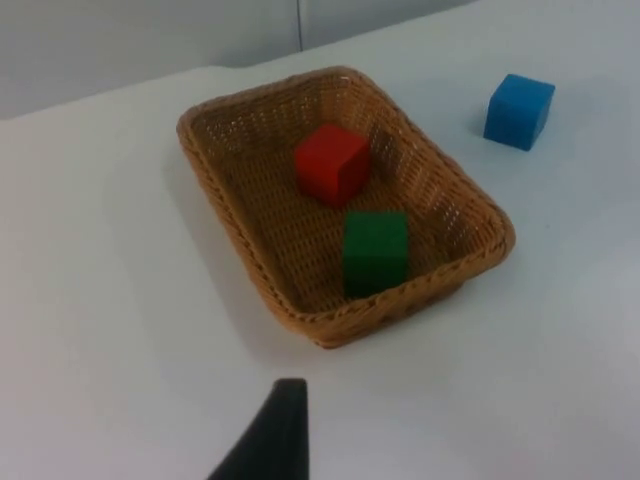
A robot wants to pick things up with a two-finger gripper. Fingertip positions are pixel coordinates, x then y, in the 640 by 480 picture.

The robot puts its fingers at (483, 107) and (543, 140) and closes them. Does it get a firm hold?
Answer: Yes

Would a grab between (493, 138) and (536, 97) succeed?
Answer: Yes

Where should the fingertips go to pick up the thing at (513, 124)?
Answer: [[483, 107], [552, 128]]

